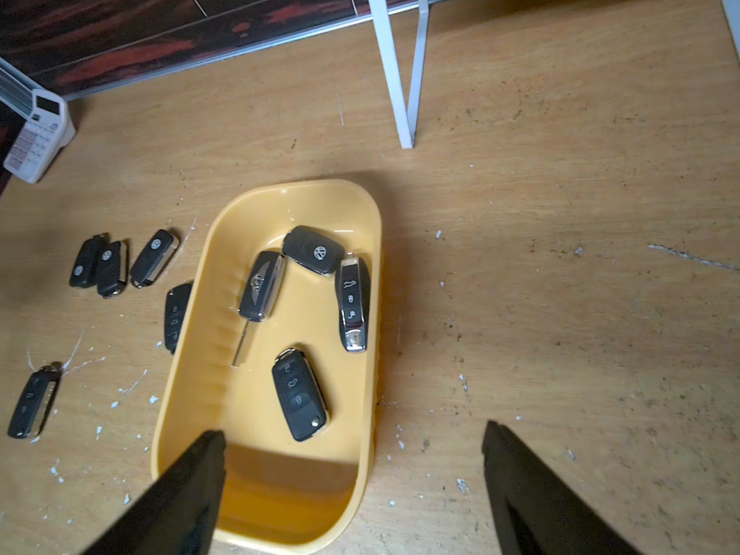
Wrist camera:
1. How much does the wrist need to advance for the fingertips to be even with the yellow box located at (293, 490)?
The yellow box located at (293, 490) is 9.4 centimeters ahead.
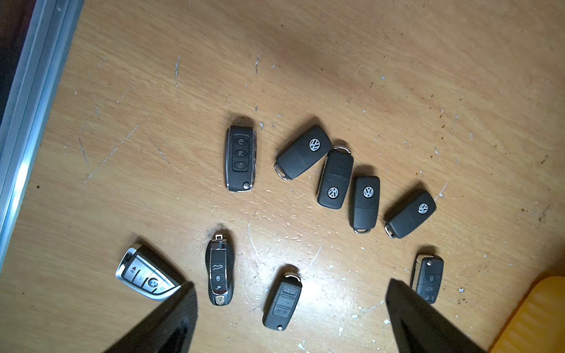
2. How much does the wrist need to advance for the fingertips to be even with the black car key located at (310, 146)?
The black car key located at (310, 146) is 15.1 centimeters ahead.
